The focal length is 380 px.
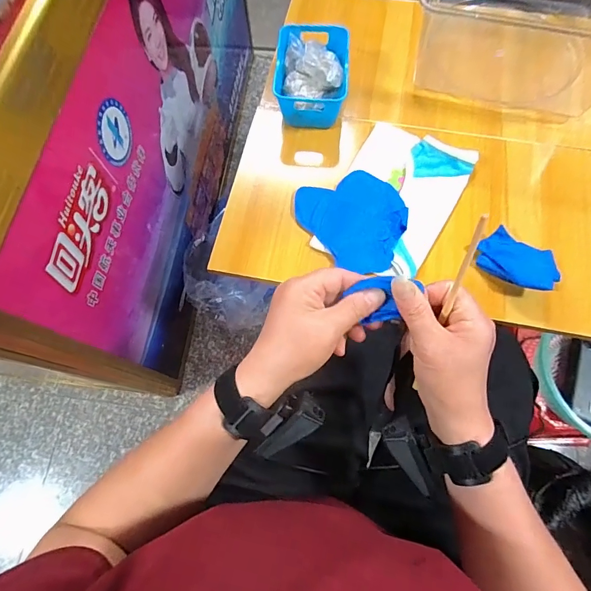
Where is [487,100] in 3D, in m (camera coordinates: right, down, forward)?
(0.301, -0.306, 0.600)

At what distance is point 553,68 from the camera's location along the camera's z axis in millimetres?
605

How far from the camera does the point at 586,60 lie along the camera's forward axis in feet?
1.961

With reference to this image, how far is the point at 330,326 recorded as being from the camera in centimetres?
31.2

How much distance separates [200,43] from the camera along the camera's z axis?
81.2cm

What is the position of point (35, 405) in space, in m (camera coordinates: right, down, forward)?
(-0.615, 0.260, 0.906)

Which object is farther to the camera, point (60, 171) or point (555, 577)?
point (60, 171)

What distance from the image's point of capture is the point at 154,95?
643 millimetres

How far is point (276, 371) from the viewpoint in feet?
1.024

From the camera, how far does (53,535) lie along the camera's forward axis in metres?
0.309

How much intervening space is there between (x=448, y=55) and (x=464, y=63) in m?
0.030

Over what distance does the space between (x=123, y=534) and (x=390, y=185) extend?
50.0 centimetres

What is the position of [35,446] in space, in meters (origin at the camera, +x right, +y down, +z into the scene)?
(-0.596, 0.346, 0.878)

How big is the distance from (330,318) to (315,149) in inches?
15.72

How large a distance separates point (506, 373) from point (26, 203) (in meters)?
0.574

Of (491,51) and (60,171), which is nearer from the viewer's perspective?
(60,171)

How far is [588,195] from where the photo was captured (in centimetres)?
53.6

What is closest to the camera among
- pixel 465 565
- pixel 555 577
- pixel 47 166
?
pixel 555 577

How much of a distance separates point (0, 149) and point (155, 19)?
408 mm

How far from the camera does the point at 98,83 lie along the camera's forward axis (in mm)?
493

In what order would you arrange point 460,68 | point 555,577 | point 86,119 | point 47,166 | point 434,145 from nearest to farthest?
1. point 555,577
2. point 47,166
3. point 86,119
4. point 434,145
5. point 460,68

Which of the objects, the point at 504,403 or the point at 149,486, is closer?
the point at 149,486

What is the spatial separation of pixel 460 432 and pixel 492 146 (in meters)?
0.452
